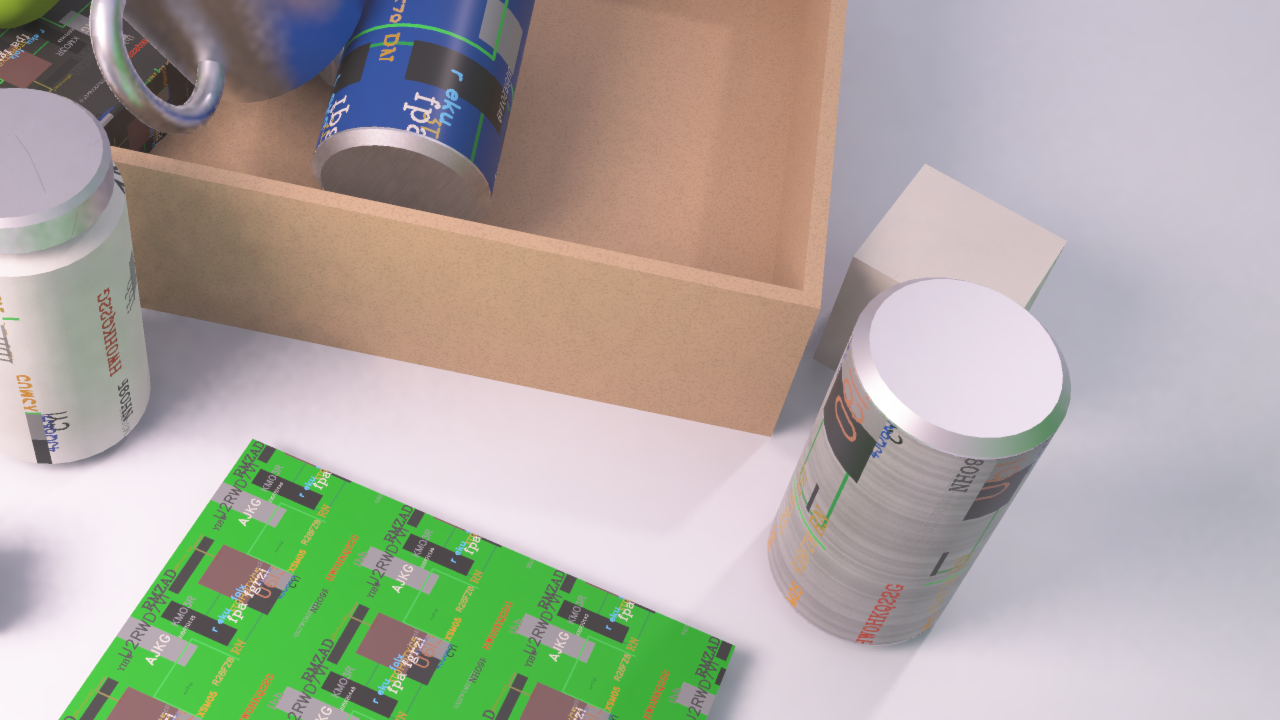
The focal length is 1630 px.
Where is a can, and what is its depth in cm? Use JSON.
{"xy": [914, 457], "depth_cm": 46.3}
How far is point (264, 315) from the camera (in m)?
0.582
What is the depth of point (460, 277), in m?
0.551
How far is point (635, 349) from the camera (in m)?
0.569
